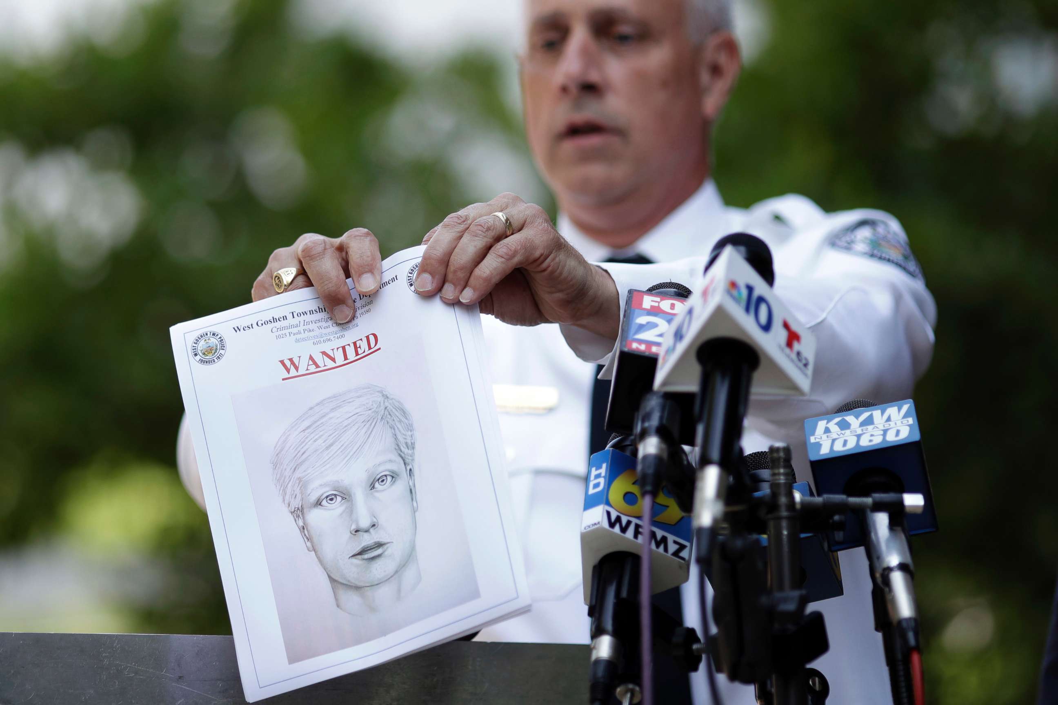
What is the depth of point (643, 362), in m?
5.976
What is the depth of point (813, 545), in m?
6.042
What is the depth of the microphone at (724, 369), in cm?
588.3
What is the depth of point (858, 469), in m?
5.985
